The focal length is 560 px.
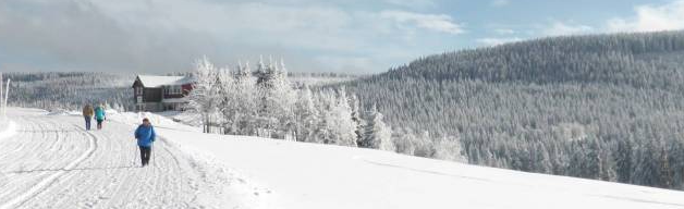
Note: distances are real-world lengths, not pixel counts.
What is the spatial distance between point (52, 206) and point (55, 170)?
6697mm

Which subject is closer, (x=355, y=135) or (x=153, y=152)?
(x=153, y=152)

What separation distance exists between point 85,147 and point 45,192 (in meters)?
13.0

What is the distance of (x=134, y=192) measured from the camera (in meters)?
12.9

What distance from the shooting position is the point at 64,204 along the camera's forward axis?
37.6 ft

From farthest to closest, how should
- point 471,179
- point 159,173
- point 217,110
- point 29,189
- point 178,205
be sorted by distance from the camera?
point 217,110 > point 471,179 > point 159,173 > point 29,189 > point 178,205

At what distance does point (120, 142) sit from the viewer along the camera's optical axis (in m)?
28.5

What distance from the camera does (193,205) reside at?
11070 millimetres

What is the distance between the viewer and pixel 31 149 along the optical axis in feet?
78.6

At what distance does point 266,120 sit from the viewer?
63020 mm

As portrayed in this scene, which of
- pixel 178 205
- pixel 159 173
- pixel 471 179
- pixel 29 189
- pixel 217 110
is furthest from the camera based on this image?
pixel 217 110

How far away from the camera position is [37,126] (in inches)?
1555

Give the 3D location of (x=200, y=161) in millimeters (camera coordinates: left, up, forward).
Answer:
(4749, -1959, 19981)

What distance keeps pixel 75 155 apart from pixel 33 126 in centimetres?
2024

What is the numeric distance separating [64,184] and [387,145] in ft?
195

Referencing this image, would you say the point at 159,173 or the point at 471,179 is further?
the point at 471,179

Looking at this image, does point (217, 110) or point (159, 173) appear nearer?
point (159, 173)

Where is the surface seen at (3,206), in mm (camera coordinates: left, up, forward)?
(6122, -1867, 11188)

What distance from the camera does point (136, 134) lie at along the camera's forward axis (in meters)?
19.0

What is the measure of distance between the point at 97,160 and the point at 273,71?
152 feet

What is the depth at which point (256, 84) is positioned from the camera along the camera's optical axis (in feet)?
218

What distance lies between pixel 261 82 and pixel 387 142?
18.0 m

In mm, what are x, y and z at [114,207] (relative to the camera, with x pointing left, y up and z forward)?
(4142, -1904, 11008)
